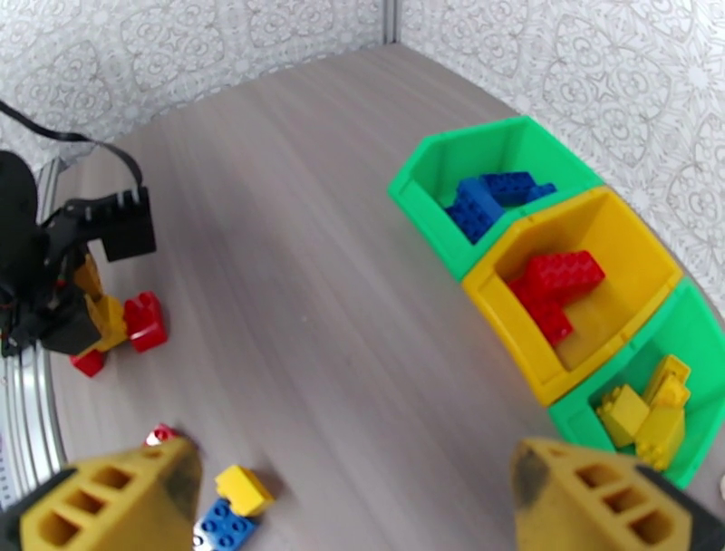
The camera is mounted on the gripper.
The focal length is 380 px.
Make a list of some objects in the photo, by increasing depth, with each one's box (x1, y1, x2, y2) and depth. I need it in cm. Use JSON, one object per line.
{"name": "blue toy brick", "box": [193, 498, 256, 551], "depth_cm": 19.8}
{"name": "yellow toy brick", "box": [215, 466, 275, 517], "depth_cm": 20.4}
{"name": "yellow toy brick", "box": [596, 384, 650, 448], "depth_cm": 21.9}
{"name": "yellow toy brick", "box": [73, 253, 104, 301], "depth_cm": 25.7}
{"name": "red toy brick", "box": [525, 251, 605, 305], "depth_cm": 27.4}
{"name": "red toy brick", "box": [527, 300, 573, 346], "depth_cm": 27.6}
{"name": "yellow plastic bin", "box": [463, 187, 682, 406], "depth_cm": 28.1}
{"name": "red toy brick", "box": [124, 292, 168, 353], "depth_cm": 29.0}
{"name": "blue toy brick", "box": [526, 183, 556, 203], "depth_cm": 34.1}
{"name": "blue toy brick", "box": [446, 178, 505, 244], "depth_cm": 34.3}
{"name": "green plastic bin", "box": [389, 116, 603, 281], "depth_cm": 35.9}
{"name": "blue toy brick", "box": [480, 171, 536, 207], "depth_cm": 37.1}

